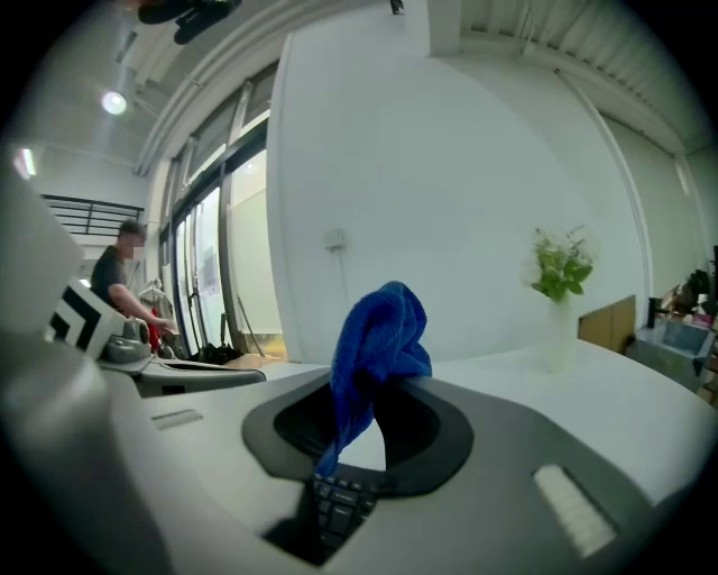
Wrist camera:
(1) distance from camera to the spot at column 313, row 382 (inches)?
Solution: 3.0 inches
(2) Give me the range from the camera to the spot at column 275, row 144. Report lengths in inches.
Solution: 31.2 inches
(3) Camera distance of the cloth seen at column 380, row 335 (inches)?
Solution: 3.2 inches
